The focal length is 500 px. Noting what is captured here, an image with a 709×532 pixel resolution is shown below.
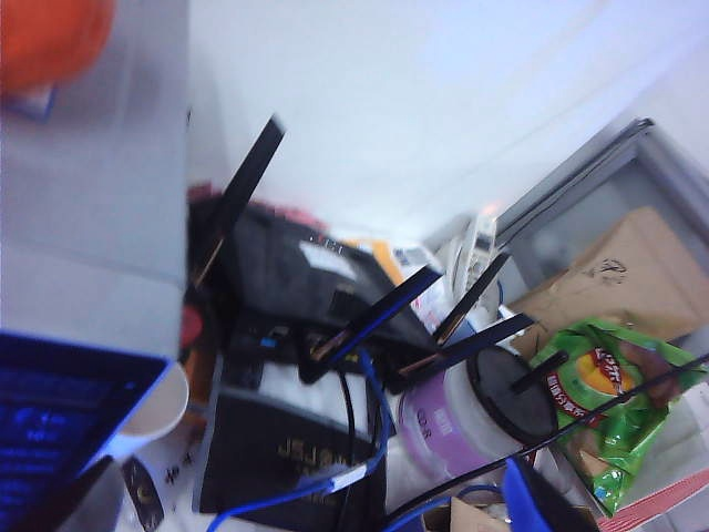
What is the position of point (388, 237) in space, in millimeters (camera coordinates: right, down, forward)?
(43, -41, 783)

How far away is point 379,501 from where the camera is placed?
474mm

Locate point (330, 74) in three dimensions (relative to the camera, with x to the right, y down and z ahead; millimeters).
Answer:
(-34, -212, 566)

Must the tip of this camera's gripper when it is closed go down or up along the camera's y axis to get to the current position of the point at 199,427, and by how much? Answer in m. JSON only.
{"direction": "down", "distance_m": 0.094}

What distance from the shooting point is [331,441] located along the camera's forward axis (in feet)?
1.50

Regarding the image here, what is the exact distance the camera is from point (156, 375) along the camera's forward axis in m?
0.17

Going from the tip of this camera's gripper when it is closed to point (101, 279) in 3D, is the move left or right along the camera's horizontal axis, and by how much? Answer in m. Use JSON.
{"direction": "left", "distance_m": 0.073}

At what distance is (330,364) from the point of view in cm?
44.4

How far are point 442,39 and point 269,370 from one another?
1.311 ft

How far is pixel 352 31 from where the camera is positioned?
0.53 meters

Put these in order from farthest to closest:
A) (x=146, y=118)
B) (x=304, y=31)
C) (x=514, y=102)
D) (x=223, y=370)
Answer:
(x=514, y=102) → (x=304, y=31) → (x=223, y=370) → (x=146, y=118)

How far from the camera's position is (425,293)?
0.73 meters

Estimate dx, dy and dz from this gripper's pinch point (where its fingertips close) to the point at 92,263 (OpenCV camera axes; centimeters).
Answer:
(-7.6, -3.7, 6.5)

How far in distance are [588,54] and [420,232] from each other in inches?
13.04

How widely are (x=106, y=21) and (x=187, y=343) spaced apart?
0.28 metres

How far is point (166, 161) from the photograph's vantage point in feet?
0.69

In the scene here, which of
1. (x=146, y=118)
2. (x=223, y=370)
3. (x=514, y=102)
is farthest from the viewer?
(x=514, y=102)

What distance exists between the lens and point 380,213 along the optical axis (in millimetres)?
754

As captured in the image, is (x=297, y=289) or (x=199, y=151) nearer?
(x=297, y=289)

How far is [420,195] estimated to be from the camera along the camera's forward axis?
74.0cm

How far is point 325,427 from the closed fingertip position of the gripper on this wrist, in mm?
383

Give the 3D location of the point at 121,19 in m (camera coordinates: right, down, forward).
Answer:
(-0.123, -0.125, 0.259)

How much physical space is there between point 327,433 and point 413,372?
131mm

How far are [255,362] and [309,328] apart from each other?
0.06m

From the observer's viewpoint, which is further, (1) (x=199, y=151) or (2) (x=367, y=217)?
(2) (x=367, y=217)

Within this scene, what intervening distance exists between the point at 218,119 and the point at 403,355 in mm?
343

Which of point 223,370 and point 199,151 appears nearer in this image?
point 223,370
